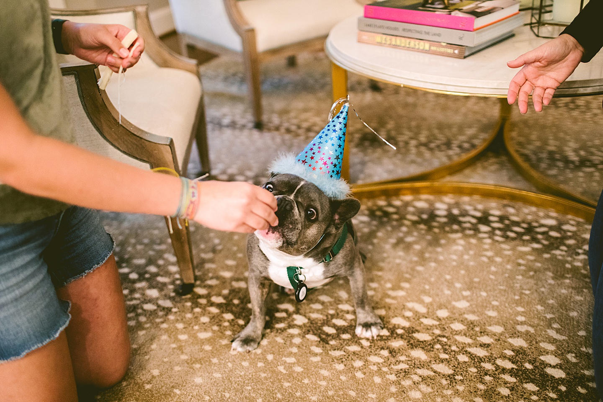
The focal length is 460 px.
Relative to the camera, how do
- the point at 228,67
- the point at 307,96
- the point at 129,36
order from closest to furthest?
the point at 129,36, the point at 307,96, the point at 228,67

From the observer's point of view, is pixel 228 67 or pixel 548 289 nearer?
pixel 548 289

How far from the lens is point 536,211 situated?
1.88 metres

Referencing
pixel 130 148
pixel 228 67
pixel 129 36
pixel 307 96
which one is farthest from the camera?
pixel 228 67

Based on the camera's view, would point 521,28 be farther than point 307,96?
No

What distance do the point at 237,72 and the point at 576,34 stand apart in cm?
272

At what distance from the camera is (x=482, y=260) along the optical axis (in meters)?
1.63

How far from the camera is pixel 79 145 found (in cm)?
132

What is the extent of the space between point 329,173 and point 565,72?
0.65 m

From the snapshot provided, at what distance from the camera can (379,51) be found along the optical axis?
5.14ft

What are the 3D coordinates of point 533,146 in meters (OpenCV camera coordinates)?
(1.17, -0.28, 2.32)

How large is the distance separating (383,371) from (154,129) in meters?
0.98

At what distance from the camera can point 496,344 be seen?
131cm

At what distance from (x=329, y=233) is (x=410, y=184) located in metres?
0.95

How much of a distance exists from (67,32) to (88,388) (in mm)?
920

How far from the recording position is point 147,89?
5.45ft

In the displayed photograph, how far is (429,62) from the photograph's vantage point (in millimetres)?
1452

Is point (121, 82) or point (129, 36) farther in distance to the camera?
point (121, 82)

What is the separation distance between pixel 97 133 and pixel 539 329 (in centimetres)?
139

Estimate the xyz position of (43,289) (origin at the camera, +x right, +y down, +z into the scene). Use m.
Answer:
(-0.50, 0.17, 0.90)

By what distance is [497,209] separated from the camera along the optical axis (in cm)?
191

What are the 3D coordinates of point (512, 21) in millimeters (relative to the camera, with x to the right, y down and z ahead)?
(717, -609, 1568)

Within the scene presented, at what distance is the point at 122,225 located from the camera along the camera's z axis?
1.92 metres
